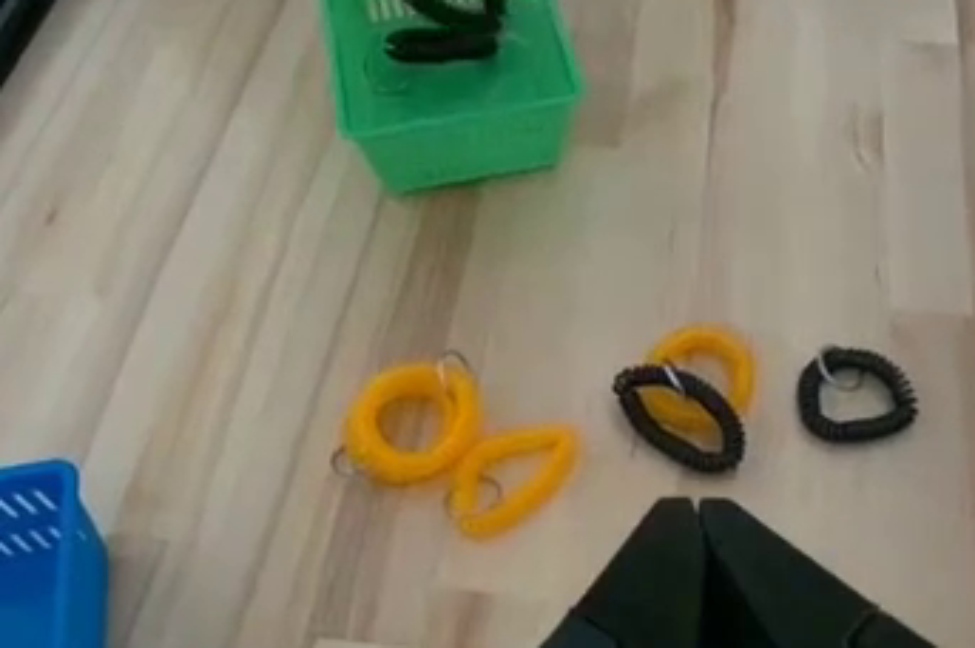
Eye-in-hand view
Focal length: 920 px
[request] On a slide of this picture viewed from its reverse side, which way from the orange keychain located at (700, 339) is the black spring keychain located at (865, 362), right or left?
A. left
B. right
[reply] A
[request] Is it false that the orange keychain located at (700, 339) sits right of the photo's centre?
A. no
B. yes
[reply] A
